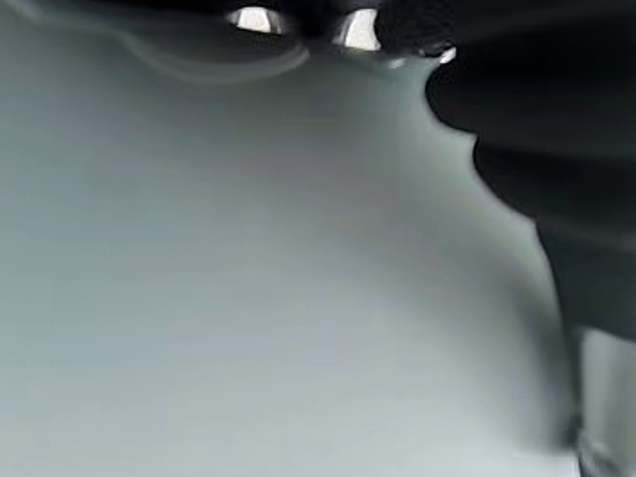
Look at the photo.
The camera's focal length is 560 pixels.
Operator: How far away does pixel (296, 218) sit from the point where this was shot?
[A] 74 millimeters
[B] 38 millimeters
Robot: A
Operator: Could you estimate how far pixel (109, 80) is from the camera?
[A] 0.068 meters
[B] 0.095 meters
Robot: A
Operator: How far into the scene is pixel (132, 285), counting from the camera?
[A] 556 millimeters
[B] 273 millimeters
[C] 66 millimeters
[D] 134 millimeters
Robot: C
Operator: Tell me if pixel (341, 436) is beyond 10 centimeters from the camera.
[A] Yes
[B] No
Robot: B
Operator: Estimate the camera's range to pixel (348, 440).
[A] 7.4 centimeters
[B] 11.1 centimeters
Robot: A
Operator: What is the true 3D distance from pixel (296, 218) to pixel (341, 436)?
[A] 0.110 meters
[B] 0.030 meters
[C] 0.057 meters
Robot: B
